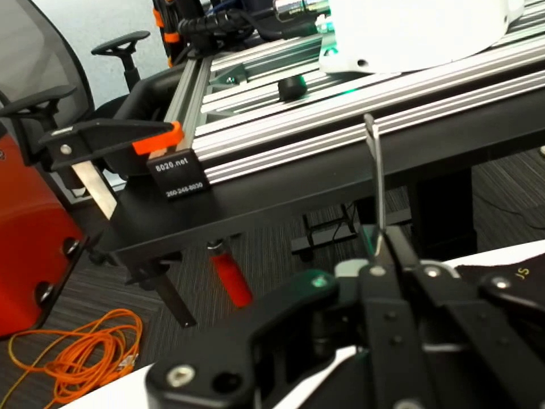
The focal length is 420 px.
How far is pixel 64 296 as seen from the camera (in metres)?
1.802

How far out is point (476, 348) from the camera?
8.5cm

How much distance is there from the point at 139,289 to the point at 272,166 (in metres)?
1.483

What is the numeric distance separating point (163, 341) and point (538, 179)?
1445mm

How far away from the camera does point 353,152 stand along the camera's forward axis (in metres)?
0.324

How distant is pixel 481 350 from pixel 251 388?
0.160 ft

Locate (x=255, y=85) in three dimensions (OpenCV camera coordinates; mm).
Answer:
(-16, -116, 407)

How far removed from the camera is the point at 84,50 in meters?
2.152

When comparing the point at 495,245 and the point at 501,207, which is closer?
the point at 495,245

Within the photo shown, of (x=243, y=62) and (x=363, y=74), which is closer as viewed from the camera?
(x=363, y=74)

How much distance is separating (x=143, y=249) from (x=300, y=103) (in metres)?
0.166

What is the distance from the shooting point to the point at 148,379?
8.5cm

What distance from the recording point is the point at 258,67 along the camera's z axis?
49.5cm

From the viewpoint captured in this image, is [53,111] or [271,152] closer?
[271,152]

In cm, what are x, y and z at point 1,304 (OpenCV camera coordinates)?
(-99.1, 36.9, 161.0)

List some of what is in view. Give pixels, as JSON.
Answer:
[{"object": "kitchen utensil", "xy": [377, 176]}]

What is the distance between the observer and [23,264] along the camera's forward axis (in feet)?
5.600

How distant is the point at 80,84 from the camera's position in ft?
5.588
